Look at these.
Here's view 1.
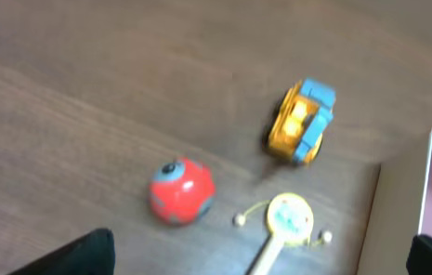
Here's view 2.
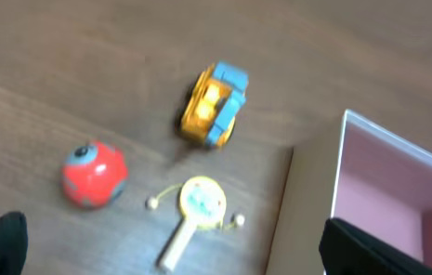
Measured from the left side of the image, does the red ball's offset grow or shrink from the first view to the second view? shrink
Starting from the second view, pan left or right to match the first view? left
